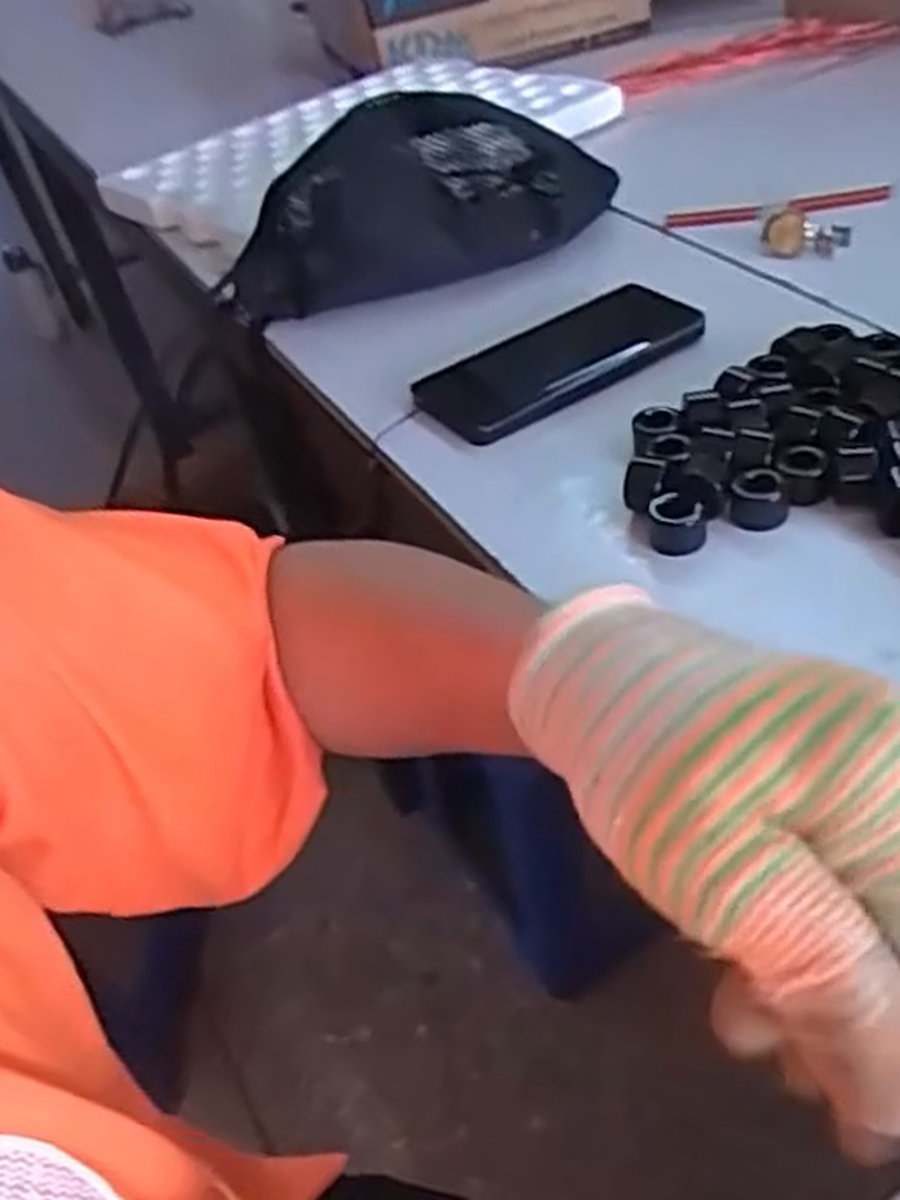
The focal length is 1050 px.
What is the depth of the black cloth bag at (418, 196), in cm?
74.3
